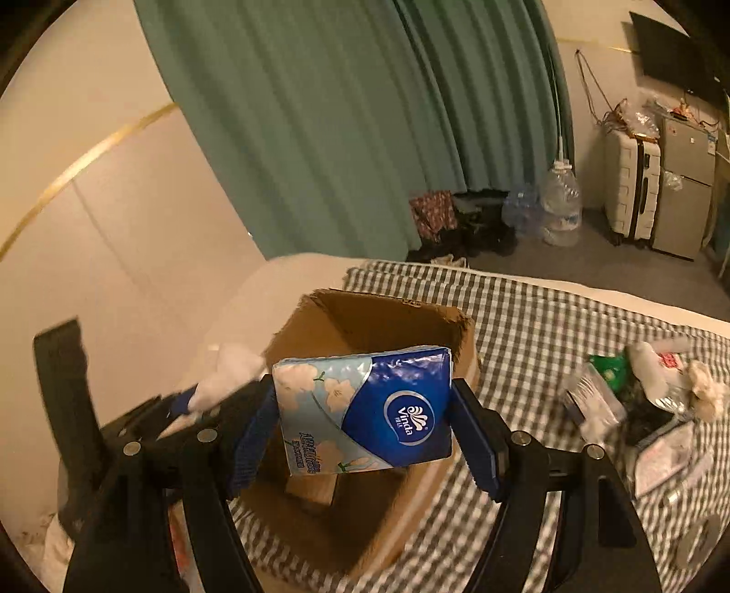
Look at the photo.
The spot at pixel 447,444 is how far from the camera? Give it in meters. 0.097 meters
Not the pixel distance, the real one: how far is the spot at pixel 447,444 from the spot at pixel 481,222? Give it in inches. 63.5 inches
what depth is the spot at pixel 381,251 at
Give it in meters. 1.237 meters
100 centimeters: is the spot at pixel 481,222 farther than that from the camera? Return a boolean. True
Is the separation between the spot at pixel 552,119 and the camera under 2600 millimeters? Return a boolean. True
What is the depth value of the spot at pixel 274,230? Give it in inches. 33.6 inches
